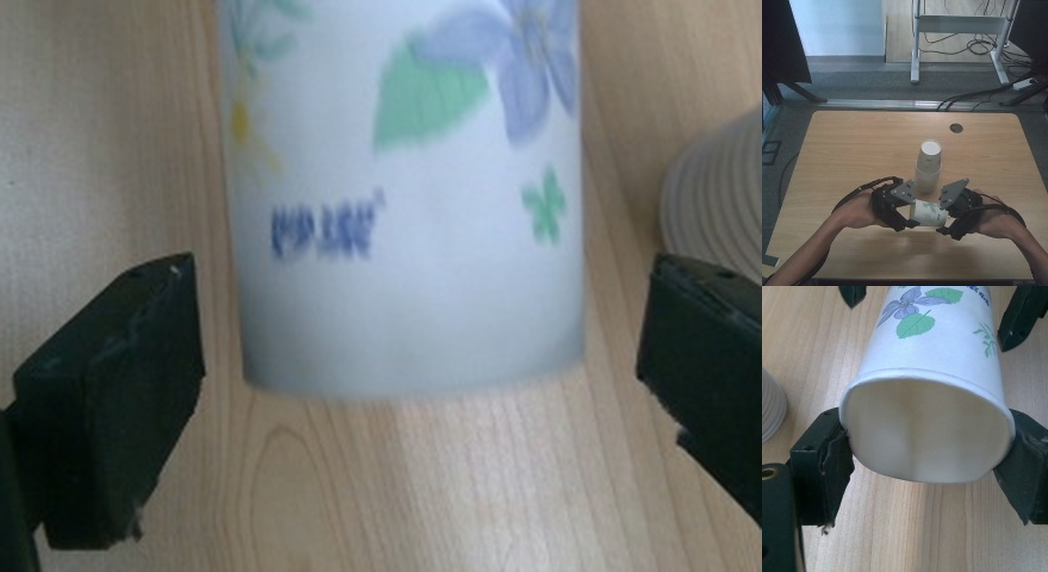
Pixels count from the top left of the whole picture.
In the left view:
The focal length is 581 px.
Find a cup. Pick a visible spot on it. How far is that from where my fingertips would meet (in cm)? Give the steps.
Where the fingertips would meet: at (414, 284), depth ≈ 11.2 cm
Cup: at (406, 158), depth ≈ 6.8 cm
Forward = object depth - fingertip depth = 6.8 - 11.2 = -4.4 cm
Right of the fingertips ≈ -0.4 cm
Down from the fingertips ≈ -1.7 cm
Total distance = √(forward² + right² + down²) = √((-4.4)² + (-0.4)² + (-1.7)²) = 4.7 cm
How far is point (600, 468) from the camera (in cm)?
18.7
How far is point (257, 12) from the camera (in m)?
0.070
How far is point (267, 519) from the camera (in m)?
0.171
